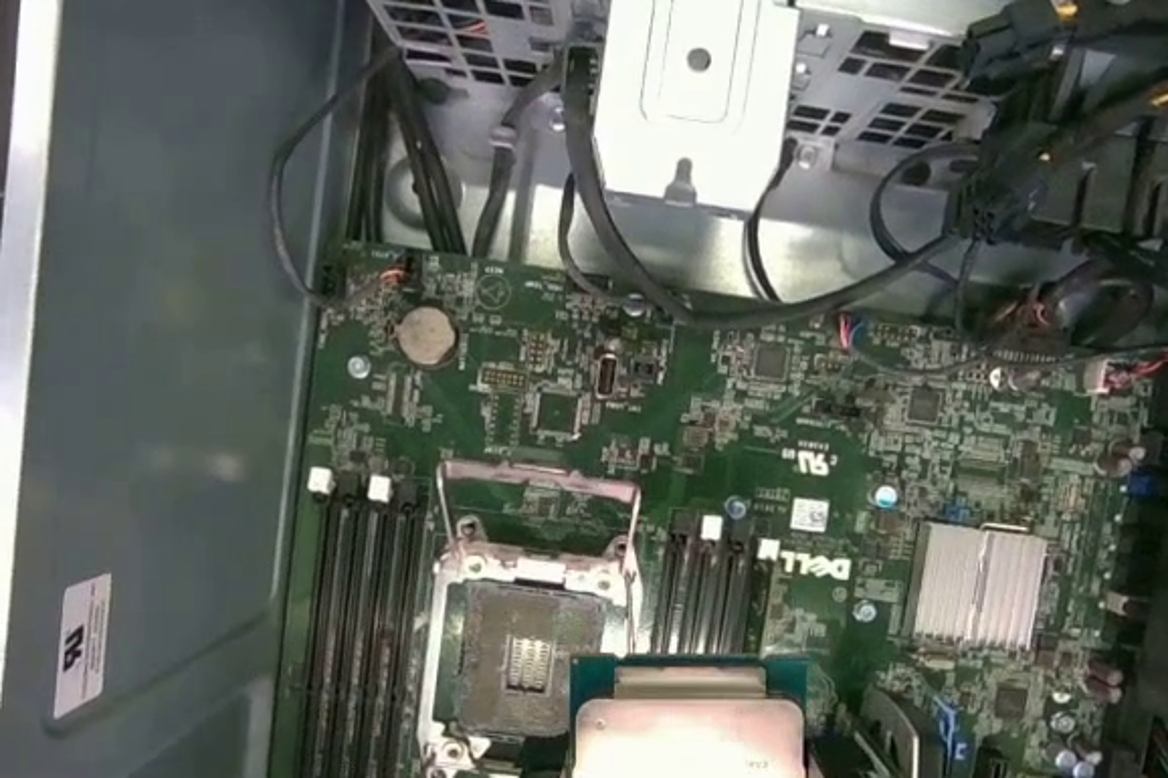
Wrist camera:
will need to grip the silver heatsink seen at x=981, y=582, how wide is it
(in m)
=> I'd put it at 0.046m.
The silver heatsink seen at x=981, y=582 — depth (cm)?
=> 29.1cm from the camera.
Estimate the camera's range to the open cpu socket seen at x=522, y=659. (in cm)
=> About 29.6cm.
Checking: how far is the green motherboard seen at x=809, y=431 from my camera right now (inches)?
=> Its depth is about 11.6in.
